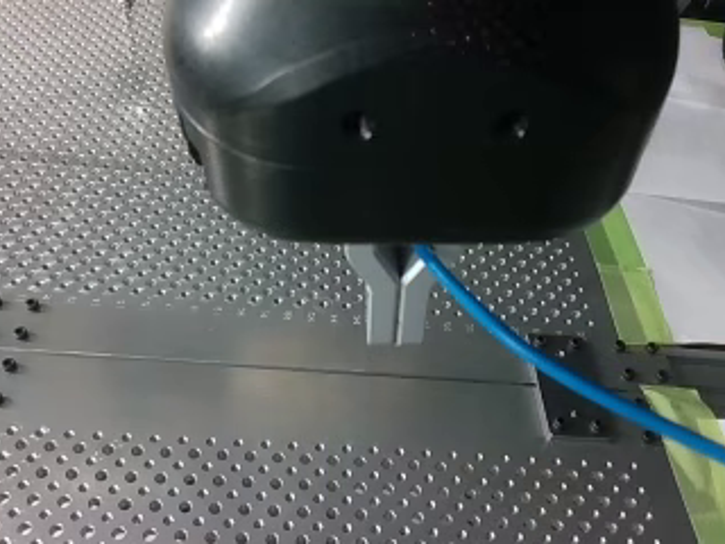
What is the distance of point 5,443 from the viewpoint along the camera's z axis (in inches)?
18.72

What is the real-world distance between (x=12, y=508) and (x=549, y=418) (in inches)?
15.45

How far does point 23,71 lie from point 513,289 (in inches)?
23.27

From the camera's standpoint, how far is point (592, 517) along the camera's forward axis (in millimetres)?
495

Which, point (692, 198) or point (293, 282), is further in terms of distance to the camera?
point (692, 198)

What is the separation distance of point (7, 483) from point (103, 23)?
617 millimetres

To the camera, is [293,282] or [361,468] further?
[293,282]

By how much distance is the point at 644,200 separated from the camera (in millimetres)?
757

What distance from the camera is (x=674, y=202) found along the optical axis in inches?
29.99

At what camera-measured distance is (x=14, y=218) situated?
622mm

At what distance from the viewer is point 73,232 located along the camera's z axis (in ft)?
2.038

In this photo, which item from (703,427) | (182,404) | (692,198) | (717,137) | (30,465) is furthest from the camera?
(717,137)

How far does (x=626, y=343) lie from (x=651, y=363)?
2.6 cm

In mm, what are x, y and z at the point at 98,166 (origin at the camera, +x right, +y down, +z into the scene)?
(-263, -105, 684)

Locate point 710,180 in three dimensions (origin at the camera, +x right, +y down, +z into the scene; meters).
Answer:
(0.401, -0.105, 0.811)

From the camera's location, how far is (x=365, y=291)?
2.021 ft

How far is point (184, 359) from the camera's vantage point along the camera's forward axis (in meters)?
0.543

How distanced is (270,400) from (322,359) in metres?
0.058

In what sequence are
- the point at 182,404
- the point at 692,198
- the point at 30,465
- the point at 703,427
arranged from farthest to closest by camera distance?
the point at 692,198 > the point at 703,427 > the point at 182,404 > the point at 30,465

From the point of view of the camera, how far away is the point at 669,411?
0.562m

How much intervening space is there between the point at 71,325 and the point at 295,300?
184mm

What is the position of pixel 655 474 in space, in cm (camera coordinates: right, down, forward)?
(22.3, 15.4, 52.6)

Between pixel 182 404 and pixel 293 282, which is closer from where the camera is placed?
pixel 182 404
